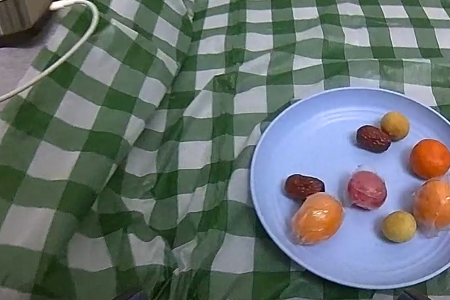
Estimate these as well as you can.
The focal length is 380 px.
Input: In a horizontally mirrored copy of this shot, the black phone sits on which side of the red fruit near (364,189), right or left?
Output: right
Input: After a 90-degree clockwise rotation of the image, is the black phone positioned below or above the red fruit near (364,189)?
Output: above
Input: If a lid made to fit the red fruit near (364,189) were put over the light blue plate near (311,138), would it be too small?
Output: yes
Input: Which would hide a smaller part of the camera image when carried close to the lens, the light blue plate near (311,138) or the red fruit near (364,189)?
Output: the red fruit
